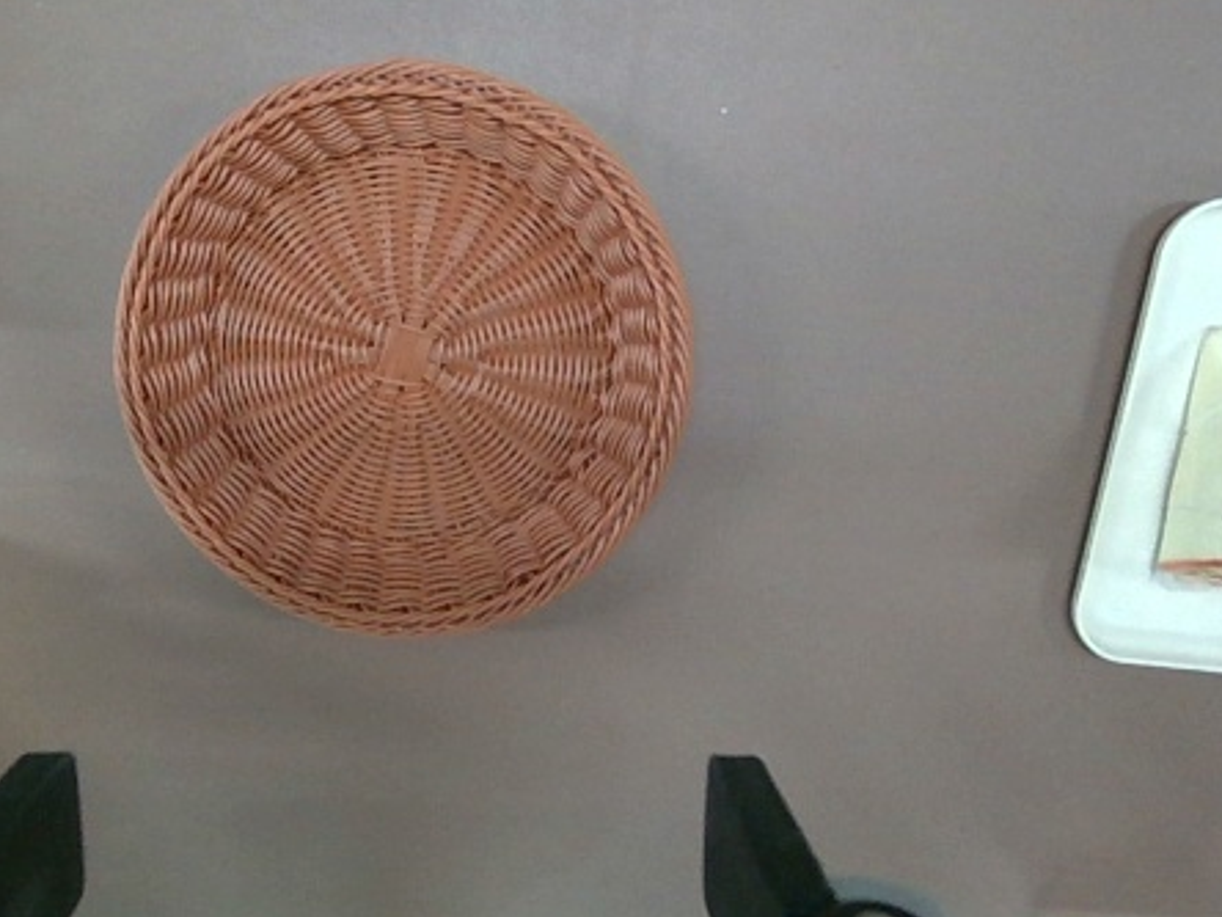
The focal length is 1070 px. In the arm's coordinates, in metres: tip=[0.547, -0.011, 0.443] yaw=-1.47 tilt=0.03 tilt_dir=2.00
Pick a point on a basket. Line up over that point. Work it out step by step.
Basket: pixel (403, 345)
Going straight down, the gripper lands at: (476, 388)
Offset right in the image ≈ -0.039 m
Offset up in the image ≈ 0.024 m
Image right, in the arm's axes = (cos(yaw), sin(yaw)) = (cos(-1.47), sin(-1.47)) = (0.101, -0.995)
Image up, in the arm's axes = (-sin(yaw), cos(yaw)) = (0.995, 0.101)
Move = offset right · image right + offset up · image up = -0.039 · (0.101, -0.995) + 0.024 · (0.995, 0.101) = (0.020, 0.041) m
Goal = tip + move = (0.547, -0.011) + (0.020, 0.041) = (0.567, 0.030) m
Distance to move = √(0.020² + 0.041²) = 0.046 m
Already lined up (within 0.02 m)? 0.046 ≥ 0.02, so no
